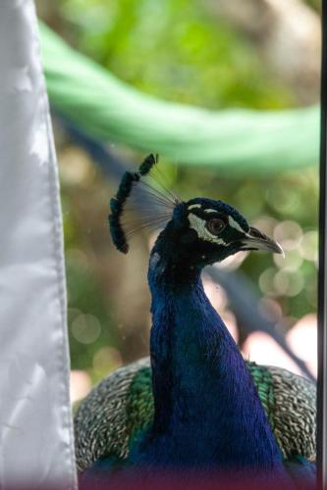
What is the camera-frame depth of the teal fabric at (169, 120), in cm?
432.9
